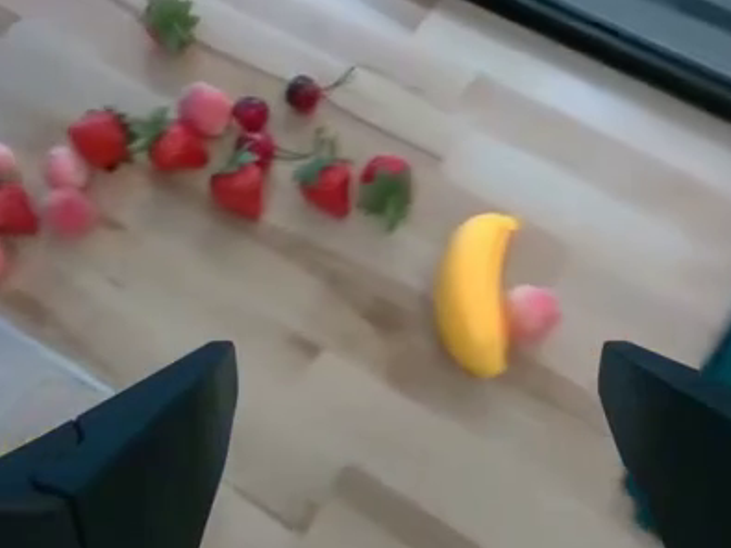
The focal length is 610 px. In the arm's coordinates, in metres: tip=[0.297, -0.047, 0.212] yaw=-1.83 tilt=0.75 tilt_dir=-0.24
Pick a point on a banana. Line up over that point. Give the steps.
Banana: pixel (474, 291)
Spot straight below the gripper: (405, 462)
Error right in the picture ≈ 0.038 m
Error up in the picture ≈ 0.084 m
Picture right, in the arm's axes = (cos(yaw), sin(yaw)) = (cos(-1.83), sin(-1.83)) = (-0.256, -0.967)
Picture up, in the arm's axes = (-sin(yaw), cos(yaw)) = (0.967, -0.256)
Move = error right · picture right + error up · picture up = 0.038 · (-0.256, -0.967) + 0.084 · (0.967, -0.256) = (0.072, -0.058) m
Target = tip + move = (0.297, -0.047) + (0.072, -0.058) = (0.369, -0.105) m
Distance to move = √(0.072² + (-0.058)²) = 0.092 m
Lined up to begin with (within 0.02 m)? 0.092 ≥ 0.02, so no
